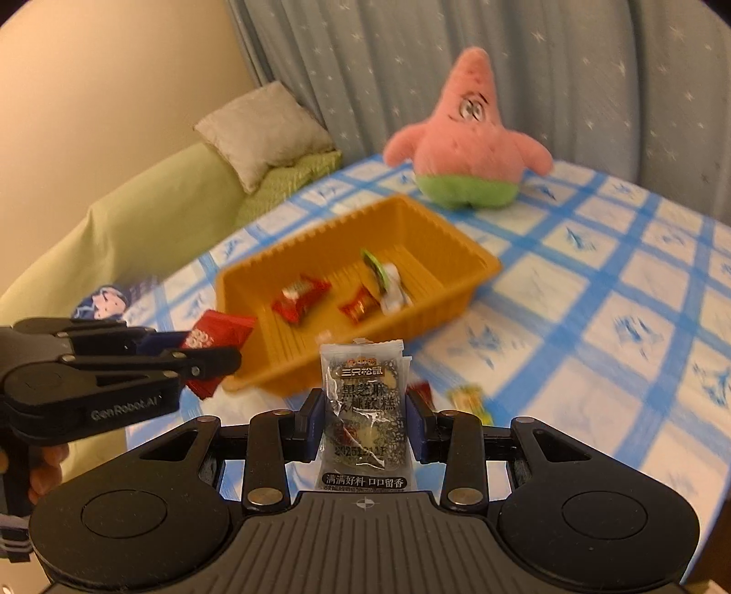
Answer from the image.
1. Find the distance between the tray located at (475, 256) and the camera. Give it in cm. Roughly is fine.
32 cm
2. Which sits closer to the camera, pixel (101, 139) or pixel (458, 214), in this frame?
pixel (458, 214)
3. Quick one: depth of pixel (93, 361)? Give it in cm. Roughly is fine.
12 cm
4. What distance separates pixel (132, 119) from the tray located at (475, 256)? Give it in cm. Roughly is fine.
160 cm
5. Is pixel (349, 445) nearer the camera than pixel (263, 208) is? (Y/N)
Y
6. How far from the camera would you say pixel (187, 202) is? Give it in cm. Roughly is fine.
119 cm
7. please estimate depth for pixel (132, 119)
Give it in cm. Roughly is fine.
107 cm
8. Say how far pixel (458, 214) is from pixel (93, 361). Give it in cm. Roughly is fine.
49 cm
